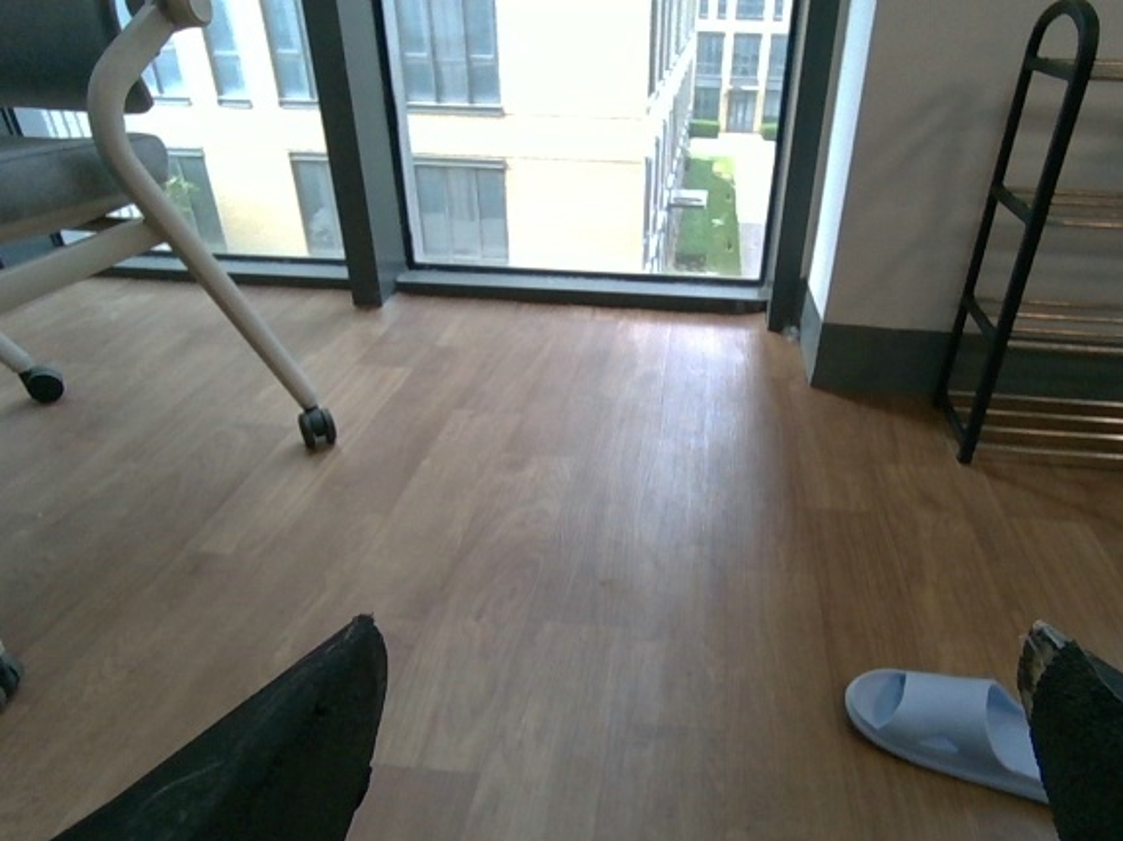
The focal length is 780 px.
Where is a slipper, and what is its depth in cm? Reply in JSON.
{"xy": [949, 722], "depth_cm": 64.0}
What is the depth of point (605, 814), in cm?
63.2
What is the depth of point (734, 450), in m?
1.11
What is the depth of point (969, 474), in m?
1.05
